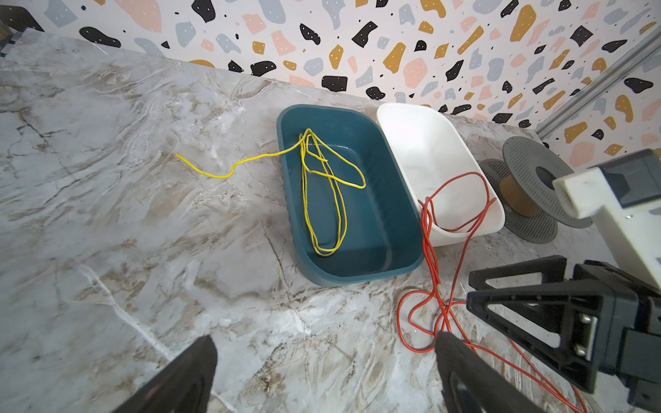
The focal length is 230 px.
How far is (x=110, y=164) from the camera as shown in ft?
0.921

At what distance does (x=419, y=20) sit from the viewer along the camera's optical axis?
1.387 feet

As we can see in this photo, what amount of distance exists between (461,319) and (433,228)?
132 millimetres

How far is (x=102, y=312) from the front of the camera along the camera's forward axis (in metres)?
0.216

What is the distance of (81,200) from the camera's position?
25.4 cm

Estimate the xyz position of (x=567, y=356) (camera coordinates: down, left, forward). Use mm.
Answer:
(88, -164, 157)

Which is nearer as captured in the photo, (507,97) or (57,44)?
(57,44)

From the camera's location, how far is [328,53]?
1.457ft

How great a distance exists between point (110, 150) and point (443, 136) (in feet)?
1.696

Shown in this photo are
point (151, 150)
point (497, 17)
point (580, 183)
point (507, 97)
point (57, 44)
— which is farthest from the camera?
point (507, 97)

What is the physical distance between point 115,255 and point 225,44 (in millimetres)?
360

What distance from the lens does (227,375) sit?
22.1 centimetres

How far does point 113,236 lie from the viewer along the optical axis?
247mm

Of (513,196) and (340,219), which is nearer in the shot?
(340,219)

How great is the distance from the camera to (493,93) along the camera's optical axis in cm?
57.8

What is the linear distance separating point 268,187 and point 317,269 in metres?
0.155

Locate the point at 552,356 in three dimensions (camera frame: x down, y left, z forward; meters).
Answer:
(0.090, -0.159, 0.162)
